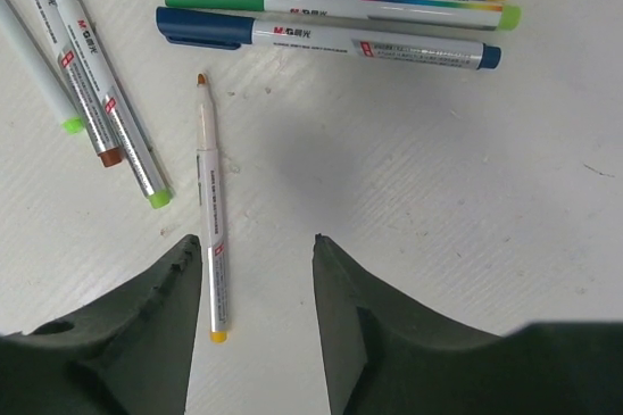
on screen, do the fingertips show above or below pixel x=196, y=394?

The fingertips appear above pixel x=196, y=394 in the picture.

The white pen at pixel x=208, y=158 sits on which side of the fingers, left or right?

For the white pen at pixel x=208, y=158, it's left.

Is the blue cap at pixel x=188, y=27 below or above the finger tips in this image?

The blue cap at pixel x=188, y=27 appears above the finger tips in the image.

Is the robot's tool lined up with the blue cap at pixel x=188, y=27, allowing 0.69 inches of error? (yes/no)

no

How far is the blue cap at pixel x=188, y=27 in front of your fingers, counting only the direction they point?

3.5 inches.

